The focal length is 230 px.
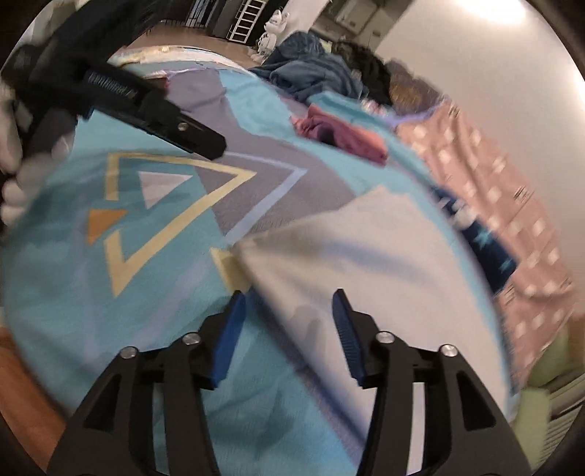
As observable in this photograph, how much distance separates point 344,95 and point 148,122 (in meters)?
0.917

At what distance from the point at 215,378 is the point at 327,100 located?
0.896 meters

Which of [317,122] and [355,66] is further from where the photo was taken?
[355,66]

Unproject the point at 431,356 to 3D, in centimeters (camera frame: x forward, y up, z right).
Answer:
(6.6, -4.6, 5.5)

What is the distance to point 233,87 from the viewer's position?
0.484 metres

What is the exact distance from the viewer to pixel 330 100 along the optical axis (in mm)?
732

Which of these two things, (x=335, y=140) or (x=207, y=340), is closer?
(x=207, y=340)

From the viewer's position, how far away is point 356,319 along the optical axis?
0.093 meters

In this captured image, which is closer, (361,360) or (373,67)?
(361,360)

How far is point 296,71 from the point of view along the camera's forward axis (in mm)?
691

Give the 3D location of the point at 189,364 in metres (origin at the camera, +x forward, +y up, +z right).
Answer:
(0.062, -0.043, -0.034)

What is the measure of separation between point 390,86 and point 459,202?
1.040 meters

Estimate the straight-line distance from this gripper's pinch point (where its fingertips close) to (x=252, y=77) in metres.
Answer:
0.718

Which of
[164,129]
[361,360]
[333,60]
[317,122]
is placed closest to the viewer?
[361,360]

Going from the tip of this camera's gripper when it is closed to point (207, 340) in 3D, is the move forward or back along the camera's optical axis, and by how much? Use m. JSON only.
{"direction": "back", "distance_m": 0.054}

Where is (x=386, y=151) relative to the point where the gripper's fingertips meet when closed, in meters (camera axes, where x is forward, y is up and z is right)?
(0.272, 0.212, 0.193)

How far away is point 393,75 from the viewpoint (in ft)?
3.517

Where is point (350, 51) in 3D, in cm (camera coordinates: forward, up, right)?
(92.2, 107.4, 34.1)

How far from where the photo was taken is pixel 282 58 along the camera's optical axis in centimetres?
81.4

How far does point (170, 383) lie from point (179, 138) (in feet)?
0.392

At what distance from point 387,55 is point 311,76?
3.981 ft

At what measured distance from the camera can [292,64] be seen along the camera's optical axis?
691mm

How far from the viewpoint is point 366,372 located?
0.206ft

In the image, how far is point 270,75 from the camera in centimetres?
72.9

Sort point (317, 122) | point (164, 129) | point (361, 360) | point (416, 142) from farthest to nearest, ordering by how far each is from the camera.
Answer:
point (416, 142)
point (317, 122)
point (164, 129)
point (361, 360)

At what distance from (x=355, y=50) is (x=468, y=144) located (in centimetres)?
82.2

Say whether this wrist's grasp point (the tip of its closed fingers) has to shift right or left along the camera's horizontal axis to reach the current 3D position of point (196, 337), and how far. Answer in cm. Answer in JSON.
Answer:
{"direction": "left", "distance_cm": 3.7}
